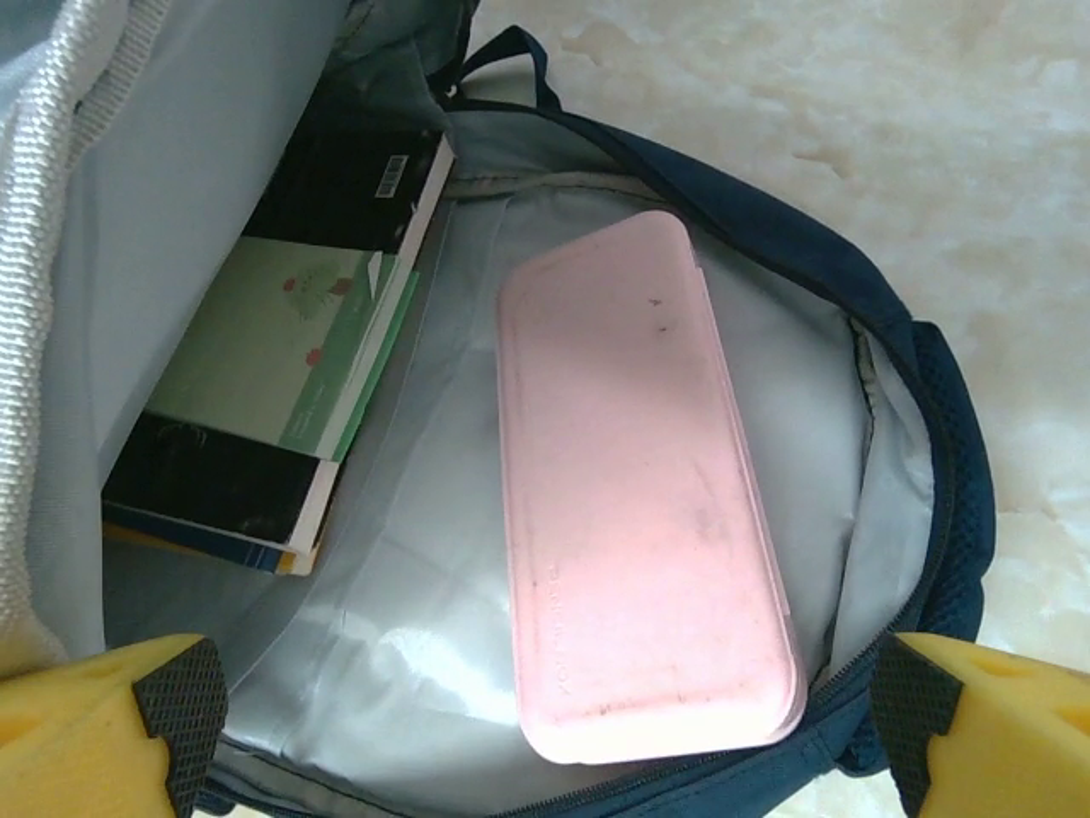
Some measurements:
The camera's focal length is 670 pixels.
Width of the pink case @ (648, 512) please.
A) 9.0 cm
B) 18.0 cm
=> A)
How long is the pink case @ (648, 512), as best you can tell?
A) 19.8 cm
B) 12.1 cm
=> A)
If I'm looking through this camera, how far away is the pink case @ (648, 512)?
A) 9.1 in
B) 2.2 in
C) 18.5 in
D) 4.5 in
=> A)
